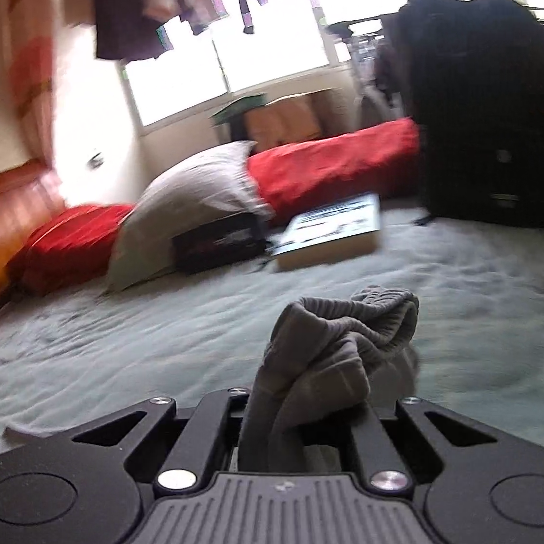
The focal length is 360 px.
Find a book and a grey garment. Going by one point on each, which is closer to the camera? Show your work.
Book: at (338, 231), depth ≈ 61.9 cm
Grey garment: at (327, 347), depth ≈ 9.7 cm
Compare the depths: 9.7 < 61.9
Closer: grey garment
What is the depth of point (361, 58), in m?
1.64
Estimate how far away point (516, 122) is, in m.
0.45
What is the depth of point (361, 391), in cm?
8.8
